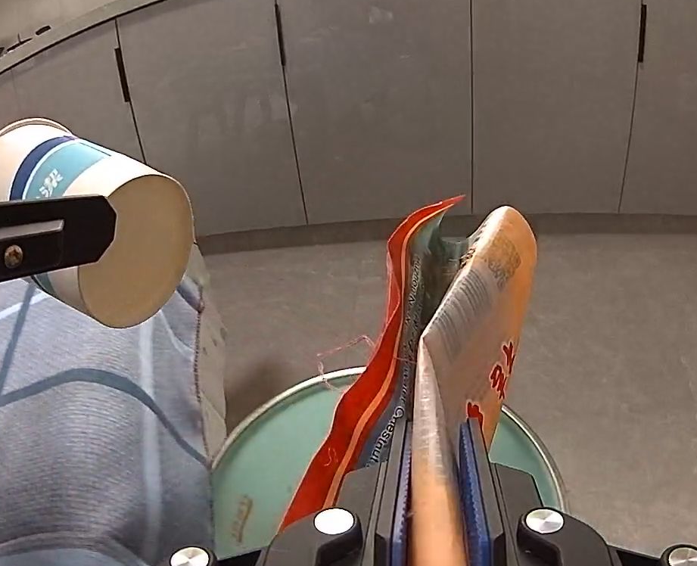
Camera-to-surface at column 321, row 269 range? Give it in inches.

47.2 inches

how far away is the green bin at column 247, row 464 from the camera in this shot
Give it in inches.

11.5 inches

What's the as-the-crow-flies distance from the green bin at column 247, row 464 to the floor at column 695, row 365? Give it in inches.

34.9 inches

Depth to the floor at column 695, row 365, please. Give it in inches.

29.1 inches

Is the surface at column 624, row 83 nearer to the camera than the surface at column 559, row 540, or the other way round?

the surface at column 559, row 540

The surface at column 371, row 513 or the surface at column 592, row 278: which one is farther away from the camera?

the surface at column 592, row 278

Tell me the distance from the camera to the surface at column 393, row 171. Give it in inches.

44.5 inches

